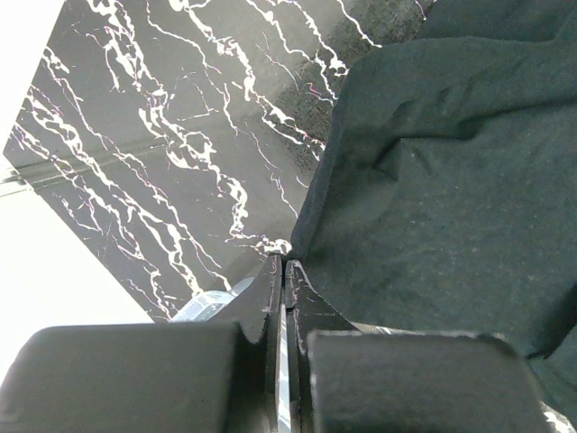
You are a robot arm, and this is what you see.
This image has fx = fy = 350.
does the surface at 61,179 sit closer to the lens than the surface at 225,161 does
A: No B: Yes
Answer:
A
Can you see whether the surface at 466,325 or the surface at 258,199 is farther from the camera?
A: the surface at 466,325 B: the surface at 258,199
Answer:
B
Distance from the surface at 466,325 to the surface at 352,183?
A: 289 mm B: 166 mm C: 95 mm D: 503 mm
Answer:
B
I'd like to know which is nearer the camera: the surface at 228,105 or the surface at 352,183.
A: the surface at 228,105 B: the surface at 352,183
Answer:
B
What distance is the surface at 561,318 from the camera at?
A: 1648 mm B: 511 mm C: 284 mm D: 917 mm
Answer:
C
